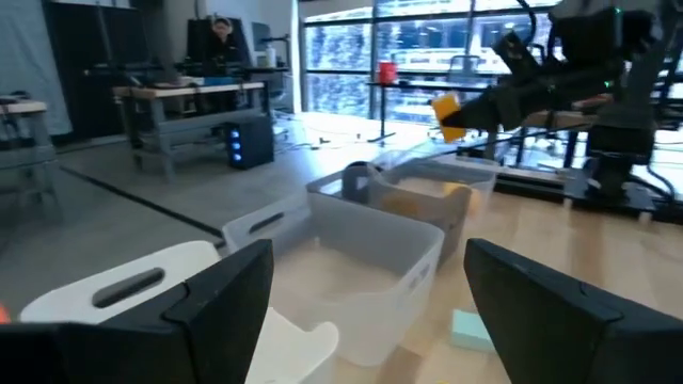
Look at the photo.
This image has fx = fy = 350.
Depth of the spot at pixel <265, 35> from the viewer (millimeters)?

I'd say 4947 millimeters.

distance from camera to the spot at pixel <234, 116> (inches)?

That's 148.1 inches.

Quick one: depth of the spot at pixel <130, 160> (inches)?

163.0 inches or so.

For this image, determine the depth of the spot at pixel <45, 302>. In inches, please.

Depth: 9.9 inches.

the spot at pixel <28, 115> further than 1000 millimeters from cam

yes

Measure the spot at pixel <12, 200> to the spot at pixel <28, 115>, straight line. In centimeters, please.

They're about 96.3 centimeters apart.

